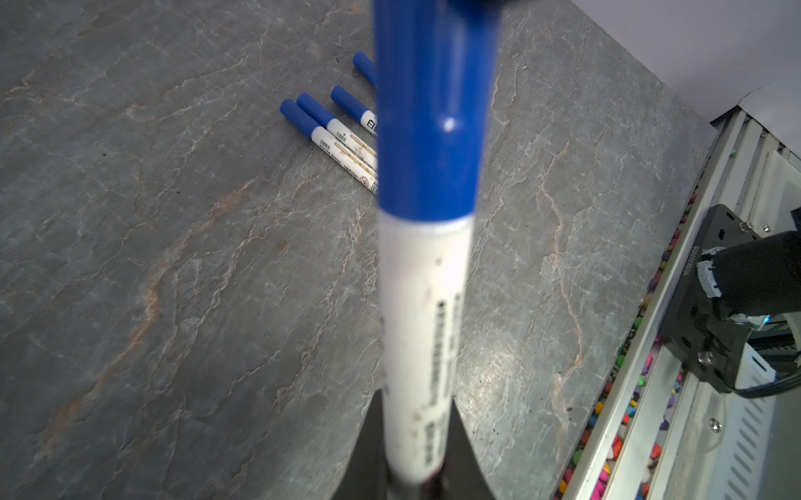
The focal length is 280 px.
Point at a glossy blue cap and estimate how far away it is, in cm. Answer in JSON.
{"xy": [435, 38], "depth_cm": 3.0}
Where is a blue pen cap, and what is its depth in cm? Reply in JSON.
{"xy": [307, 103], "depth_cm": 23.5}
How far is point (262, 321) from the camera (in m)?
0.185
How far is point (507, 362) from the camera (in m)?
0.213
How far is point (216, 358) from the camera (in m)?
0.173
